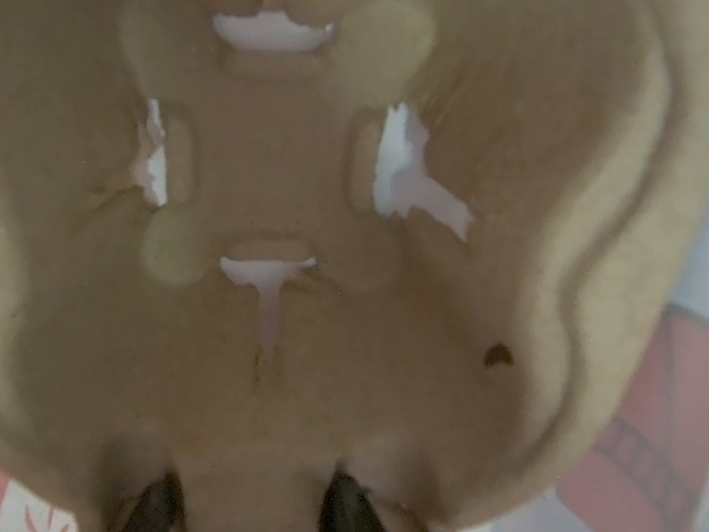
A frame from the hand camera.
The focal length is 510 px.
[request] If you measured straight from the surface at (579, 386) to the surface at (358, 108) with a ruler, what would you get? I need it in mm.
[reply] 57 millimeters.
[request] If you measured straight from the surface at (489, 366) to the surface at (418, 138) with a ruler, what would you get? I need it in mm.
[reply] 43 millimeters.
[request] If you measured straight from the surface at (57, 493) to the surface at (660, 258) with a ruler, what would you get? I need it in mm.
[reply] 96 millimeters.
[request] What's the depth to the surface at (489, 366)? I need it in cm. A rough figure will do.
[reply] 9 centimeters.
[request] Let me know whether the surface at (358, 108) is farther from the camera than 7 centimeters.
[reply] Yes.
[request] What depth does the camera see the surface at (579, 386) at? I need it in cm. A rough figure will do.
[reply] 8 centimeters.
